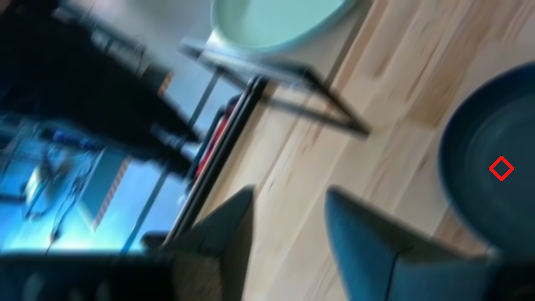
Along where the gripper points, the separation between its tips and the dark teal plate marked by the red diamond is 0.148 meters.
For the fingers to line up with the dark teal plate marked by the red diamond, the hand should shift 0.219 meters to the right.
